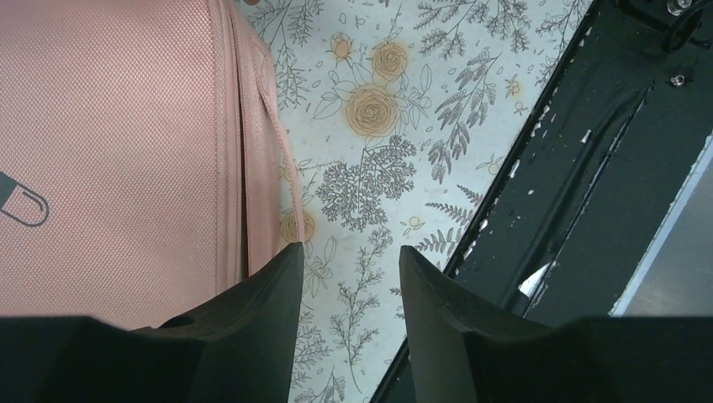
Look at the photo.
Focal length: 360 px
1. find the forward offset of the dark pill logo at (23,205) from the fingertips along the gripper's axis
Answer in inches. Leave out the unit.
1.1
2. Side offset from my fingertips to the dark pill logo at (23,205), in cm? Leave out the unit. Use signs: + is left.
15.9
